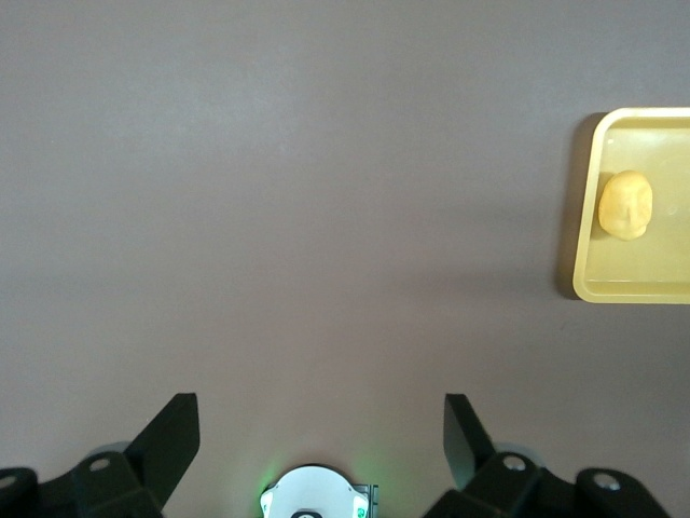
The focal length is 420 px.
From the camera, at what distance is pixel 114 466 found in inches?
4.10

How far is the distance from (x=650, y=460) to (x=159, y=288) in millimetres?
836

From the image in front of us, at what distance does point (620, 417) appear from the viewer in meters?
0.657

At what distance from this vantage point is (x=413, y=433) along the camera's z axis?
2.261 ft

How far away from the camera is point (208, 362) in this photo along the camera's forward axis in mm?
682

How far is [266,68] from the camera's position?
565 mm

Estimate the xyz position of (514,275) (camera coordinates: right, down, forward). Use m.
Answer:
(0.245, 0.018, 0.614)

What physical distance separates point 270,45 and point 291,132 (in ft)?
0.376

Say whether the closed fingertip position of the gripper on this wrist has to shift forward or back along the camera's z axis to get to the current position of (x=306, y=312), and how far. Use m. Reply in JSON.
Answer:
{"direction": "forward", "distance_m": 0.485}

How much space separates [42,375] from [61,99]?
45.6cm

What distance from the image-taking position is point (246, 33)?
55.6cm

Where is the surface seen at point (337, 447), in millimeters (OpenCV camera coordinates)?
(-17, 311, 706)

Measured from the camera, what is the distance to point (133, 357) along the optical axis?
690 mm

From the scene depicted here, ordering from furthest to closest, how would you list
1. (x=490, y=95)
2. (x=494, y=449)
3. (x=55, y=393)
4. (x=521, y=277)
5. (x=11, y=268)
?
(x=55, y=393)
(x=11, y=268)
(x=521, y=277)
(x=490, y=95)
(x=494, y=449)

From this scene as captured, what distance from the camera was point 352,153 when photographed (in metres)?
0.586

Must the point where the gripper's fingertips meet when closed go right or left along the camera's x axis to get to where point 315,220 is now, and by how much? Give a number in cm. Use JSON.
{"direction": "left", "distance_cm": 3.8}

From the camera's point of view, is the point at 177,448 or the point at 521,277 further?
the point at 521,277

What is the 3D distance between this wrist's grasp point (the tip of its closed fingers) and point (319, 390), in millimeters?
538

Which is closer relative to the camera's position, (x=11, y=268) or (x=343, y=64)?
(x=343, y=64)

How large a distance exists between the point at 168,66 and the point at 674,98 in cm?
67.8

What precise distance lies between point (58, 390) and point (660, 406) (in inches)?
39.02

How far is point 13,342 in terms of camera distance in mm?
697

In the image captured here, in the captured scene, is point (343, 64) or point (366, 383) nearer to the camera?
point (343, 64)

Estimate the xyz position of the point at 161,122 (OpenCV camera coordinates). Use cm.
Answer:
(-26.7, -20.1, 59.2)

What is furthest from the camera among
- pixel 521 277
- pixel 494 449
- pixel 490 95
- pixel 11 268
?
pixel 11 268

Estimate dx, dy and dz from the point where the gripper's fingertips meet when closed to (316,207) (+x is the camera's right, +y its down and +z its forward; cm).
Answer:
(-3.6, -14.3, 44.4)

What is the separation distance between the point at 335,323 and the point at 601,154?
0.437 m
